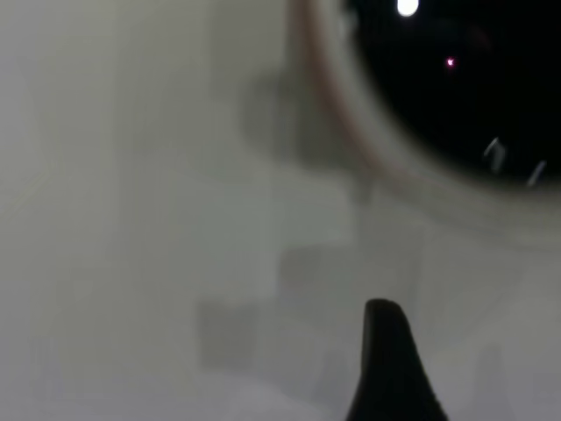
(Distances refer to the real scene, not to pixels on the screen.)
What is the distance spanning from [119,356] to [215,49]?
126mm

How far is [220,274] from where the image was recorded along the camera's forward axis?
8.01 inches

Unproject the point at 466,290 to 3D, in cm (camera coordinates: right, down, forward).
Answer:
(6.4, 2.6, 19.2)

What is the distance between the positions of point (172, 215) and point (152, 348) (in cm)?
5.6

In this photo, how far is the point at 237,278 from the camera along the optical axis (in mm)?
203

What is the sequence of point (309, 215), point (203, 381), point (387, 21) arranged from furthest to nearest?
point (203, 381)
point (309, 215)
point (387, 21)

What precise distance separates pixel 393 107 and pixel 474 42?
3.1cm

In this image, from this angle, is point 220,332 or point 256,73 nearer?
point 256,73

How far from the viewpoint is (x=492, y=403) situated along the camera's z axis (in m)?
0.201

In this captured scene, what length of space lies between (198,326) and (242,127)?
0.261ft

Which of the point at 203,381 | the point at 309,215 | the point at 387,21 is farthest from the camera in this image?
the point at 203,381

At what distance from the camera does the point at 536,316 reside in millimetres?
191

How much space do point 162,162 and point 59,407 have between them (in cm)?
11.6

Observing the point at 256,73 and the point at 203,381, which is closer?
the point at 256,73

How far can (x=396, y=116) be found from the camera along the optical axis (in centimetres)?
18.0

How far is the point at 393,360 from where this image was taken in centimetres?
9.7

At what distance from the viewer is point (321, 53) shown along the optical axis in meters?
0.178

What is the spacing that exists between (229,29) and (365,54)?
4.7 cm

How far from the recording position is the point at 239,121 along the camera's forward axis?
188 mm

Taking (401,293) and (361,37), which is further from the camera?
(401,293)

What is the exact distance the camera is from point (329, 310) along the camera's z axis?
20.1 centimetres

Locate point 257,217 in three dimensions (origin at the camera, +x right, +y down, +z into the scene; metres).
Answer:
(-0.011, 0.000, 0.196)

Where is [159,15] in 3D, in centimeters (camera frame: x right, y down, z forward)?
(-4.3, -6.8, 18.3)
